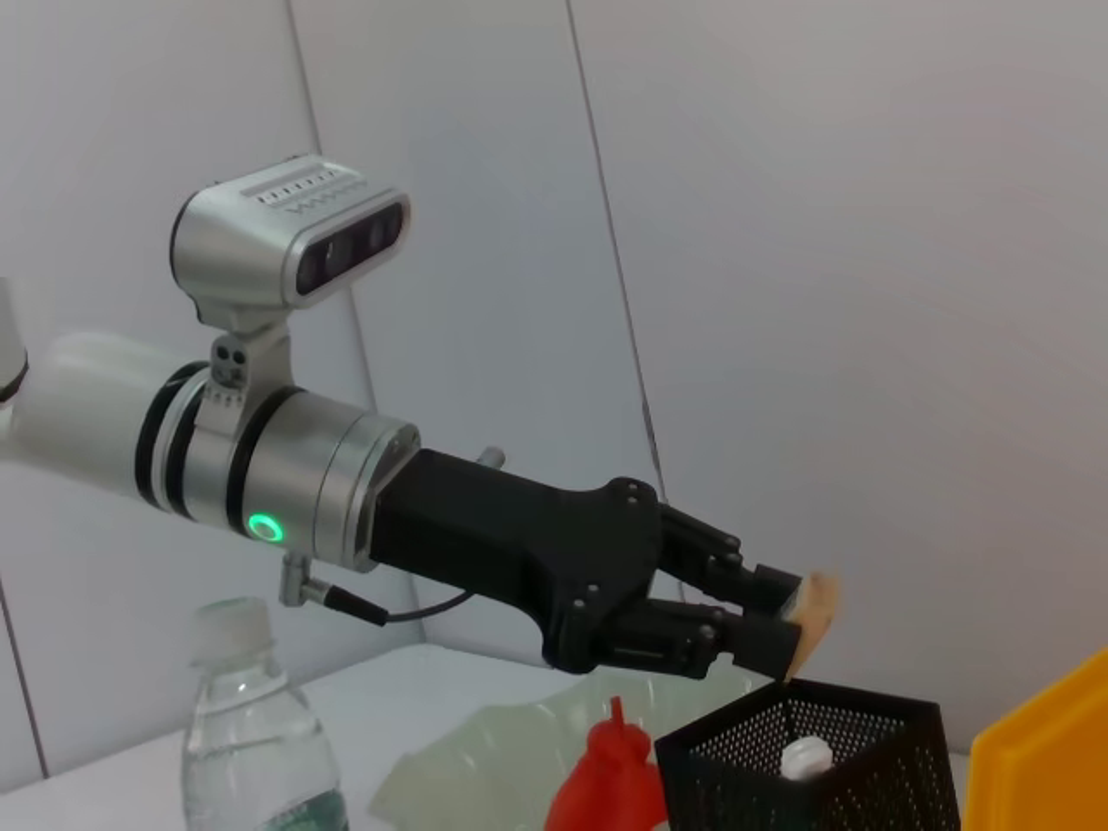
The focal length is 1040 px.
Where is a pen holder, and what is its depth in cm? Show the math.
Pixel: (736, 788)
Edge pixels: (657, 755), (947, 755)
Size in the image = 947 - 657 = 290 px
True size ≈ 10.1 cm
Distance = focal length · true size / size in the image = 1040 · 10.1 / 290 = 36.2 cm
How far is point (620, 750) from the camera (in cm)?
48.0
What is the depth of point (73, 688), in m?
0.85
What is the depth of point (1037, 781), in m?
0.32
